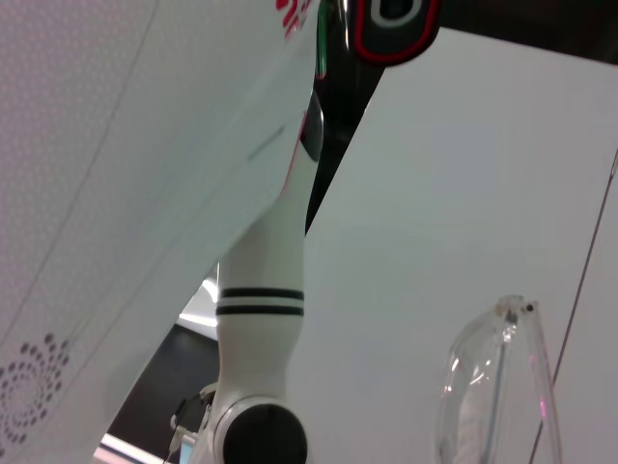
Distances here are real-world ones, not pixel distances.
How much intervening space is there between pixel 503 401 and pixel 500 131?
16.78 inches

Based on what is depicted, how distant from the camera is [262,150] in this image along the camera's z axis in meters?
0.318

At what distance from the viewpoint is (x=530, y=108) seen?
3.164 ft

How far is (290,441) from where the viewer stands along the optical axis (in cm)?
38.2

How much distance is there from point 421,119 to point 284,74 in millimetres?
707

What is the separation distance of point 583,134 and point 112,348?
0.885m

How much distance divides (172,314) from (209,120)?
0.108m

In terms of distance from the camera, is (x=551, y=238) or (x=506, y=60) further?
(x=506, y=60)

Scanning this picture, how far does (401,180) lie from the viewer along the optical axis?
3.013 feet

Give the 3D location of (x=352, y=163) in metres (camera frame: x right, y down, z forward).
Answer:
(0.060, -0.112, 0.936)

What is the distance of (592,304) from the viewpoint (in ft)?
2.666

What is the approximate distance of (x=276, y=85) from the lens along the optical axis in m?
0.291

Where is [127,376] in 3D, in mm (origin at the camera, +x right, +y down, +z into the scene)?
(-86, 66, 271)

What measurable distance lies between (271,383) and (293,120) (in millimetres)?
185

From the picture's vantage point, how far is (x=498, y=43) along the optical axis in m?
1.029

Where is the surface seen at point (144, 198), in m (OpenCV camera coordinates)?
(-0.062, -0.013, 0.212)

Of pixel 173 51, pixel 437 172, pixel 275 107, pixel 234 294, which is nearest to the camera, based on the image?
pixel 173 51

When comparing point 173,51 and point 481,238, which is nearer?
point 173,51

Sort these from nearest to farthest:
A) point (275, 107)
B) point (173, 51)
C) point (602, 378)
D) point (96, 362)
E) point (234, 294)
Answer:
point (173, 51), point (96, 362), point (275, 107), point (234, 294), point (602, 378)

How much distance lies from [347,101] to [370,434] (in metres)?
3.204

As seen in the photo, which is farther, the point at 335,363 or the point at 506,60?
the point at 506,60

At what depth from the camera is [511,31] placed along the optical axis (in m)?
3.346

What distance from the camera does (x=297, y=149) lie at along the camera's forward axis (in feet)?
1.476
